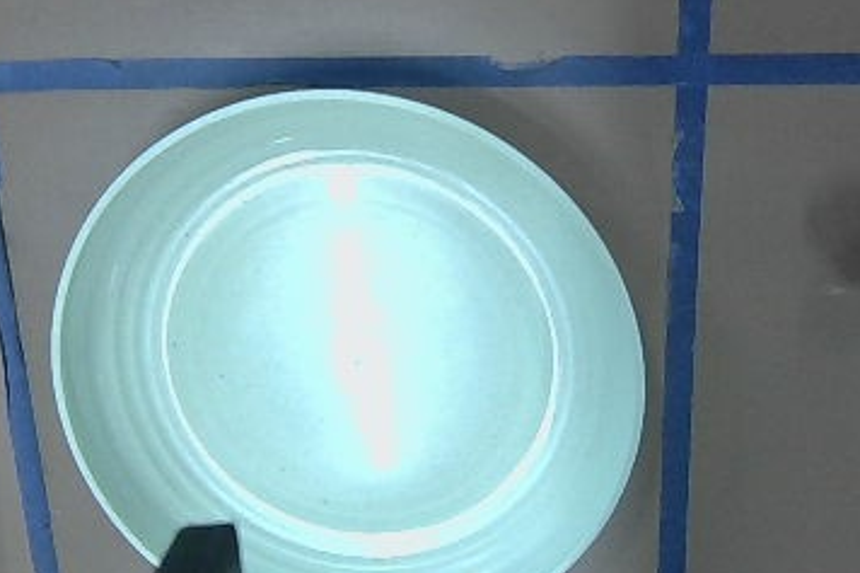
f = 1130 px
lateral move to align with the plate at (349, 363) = Left: 0.067 meters.
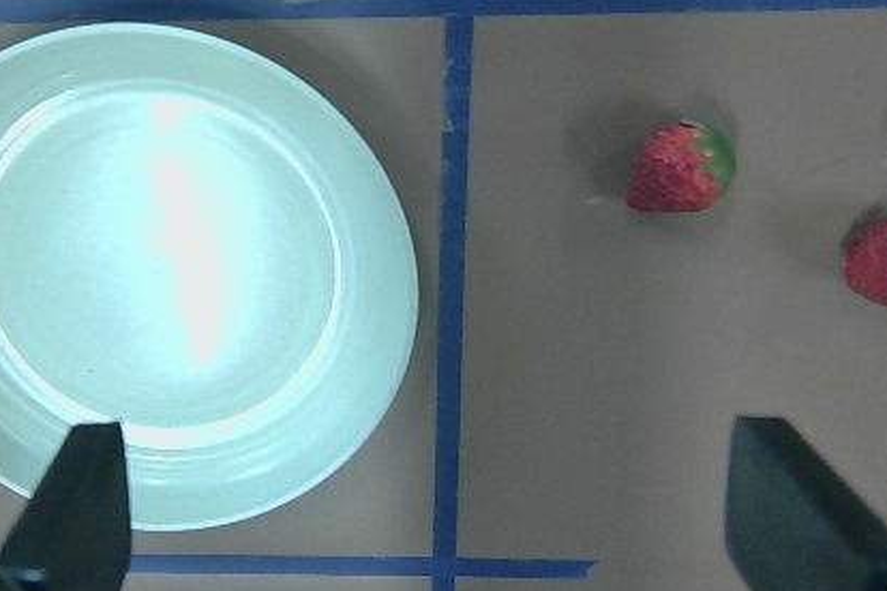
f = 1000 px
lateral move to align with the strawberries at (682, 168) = Right: 0.093 meters.
